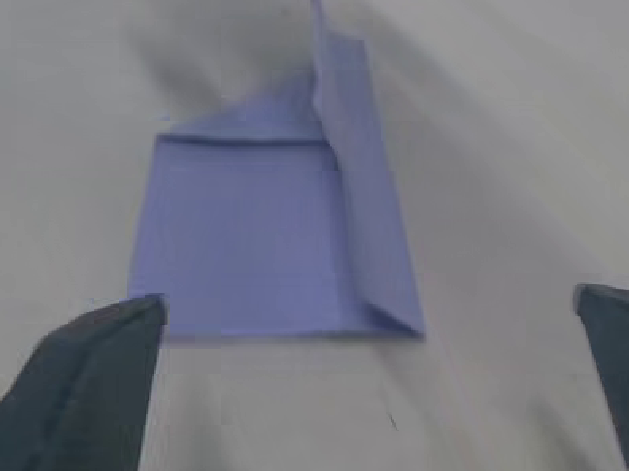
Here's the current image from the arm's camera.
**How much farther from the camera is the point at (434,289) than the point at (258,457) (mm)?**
31

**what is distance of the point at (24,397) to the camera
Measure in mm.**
66

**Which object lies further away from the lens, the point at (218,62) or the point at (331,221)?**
point at (218,62)

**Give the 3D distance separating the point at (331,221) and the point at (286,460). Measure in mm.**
68

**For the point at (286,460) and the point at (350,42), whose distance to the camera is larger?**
point at (350,42)

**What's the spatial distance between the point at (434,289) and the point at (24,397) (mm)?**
109

